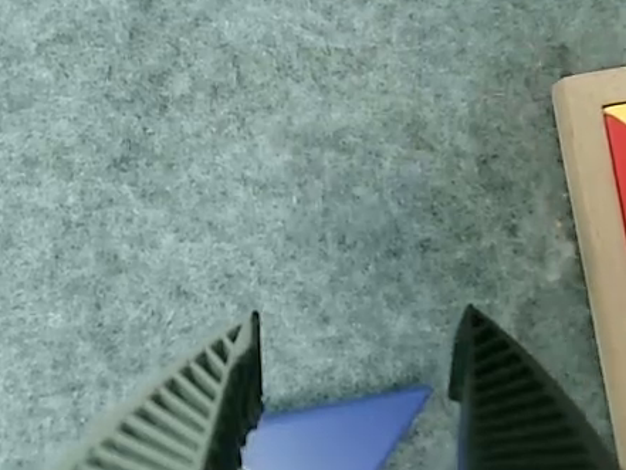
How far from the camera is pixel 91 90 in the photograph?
199mm

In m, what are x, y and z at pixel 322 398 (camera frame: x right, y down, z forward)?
(0.003, 0.048, 0.188)

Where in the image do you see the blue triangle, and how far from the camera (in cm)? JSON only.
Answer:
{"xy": [334, 446], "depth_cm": 17.8}

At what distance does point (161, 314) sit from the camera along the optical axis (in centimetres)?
19.3

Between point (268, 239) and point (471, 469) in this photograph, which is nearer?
point (471, 469)

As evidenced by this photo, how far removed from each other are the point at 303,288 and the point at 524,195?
0.234 ft

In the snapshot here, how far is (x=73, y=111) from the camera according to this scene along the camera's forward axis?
199 mm

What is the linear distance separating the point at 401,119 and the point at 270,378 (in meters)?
0.086

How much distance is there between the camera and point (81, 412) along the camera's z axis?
0.193 metres

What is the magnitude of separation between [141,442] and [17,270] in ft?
0.405

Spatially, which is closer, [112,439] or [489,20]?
[112,439]

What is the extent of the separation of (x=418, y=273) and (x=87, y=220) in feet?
0.330

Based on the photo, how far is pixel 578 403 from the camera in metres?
0.184

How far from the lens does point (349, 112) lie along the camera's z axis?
0.193 m

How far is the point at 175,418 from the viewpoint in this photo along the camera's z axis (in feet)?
0.319

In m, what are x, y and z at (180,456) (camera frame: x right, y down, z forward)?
(-0.018, 0.031, 0.089)

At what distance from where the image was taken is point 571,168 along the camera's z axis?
0.181m
